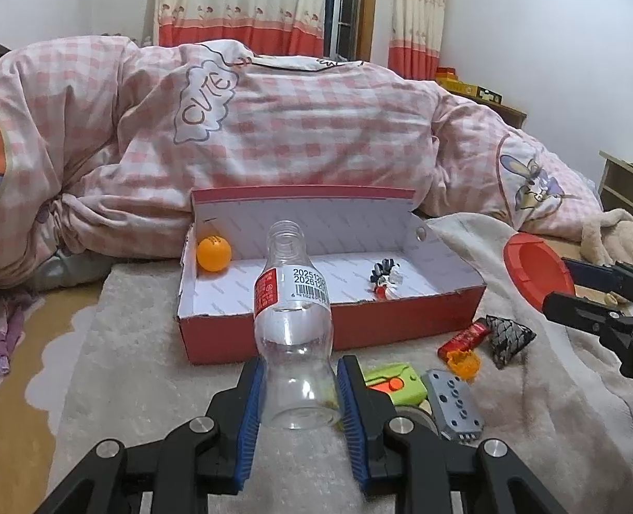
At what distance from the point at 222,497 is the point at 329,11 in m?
3.109

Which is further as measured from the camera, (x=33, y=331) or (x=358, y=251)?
(x=358, y=251)

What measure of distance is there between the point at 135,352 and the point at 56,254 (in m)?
0.205

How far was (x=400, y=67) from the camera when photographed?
7.940 feet

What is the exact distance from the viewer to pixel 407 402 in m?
0.204

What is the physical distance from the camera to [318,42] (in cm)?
220.5

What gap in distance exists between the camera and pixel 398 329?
266 millimetres

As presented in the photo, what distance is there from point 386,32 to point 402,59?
310mm

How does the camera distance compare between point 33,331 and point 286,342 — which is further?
point 33,331

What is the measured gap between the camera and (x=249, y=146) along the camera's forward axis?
34.9 cm

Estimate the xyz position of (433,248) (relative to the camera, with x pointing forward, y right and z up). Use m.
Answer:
(0.369, 0.142, 0.012)

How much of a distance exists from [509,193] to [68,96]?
0.713 m

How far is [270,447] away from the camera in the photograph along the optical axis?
177mm

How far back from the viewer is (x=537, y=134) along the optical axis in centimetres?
174.7

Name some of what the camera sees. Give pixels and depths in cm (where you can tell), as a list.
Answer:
- dark patterned pouch (507, 339): 25.1 cm
- grey metal block (454, 403): 20.1 cm
- red cardboard box (339, 318)
- pink checked quilt (292, 131): 35.9 cm
- red packet (464, 339): 26.7 cm
- dish (535, 272): 20.0 cm

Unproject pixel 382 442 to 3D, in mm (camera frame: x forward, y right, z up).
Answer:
(68, 17, -45)

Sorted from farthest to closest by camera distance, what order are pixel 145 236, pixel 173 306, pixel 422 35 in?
pixel 422 35, pixel 145 236, pixel 173 306

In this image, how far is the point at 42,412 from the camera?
0.162 meters
